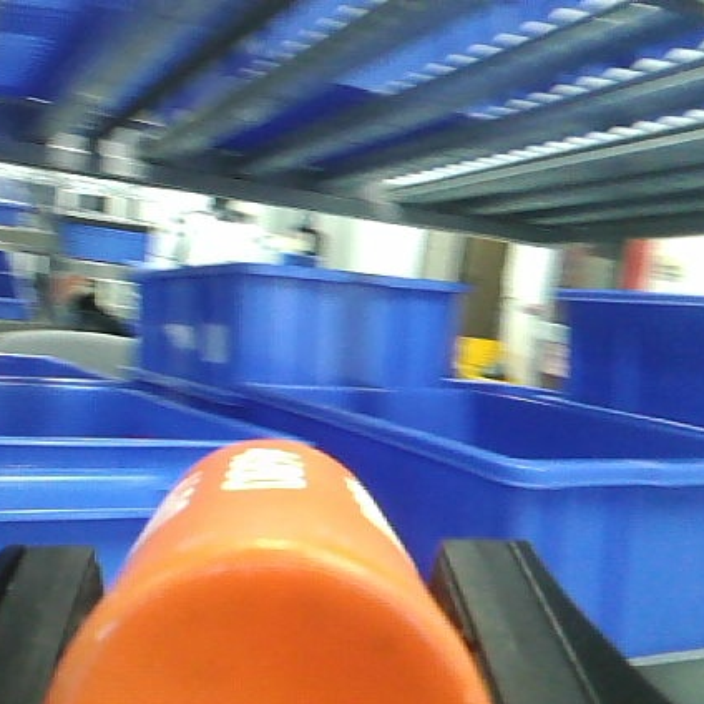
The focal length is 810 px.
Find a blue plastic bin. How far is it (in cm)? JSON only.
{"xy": [239, 322], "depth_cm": 99.6}
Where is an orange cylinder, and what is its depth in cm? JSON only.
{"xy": [268, 655], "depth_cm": 8.7}
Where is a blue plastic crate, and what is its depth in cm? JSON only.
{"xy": [699, 361], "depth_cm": 95.7}
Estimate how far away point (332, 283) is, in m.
1.031
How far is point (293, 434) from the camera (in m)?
0.833
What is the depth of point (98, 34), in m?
0.843
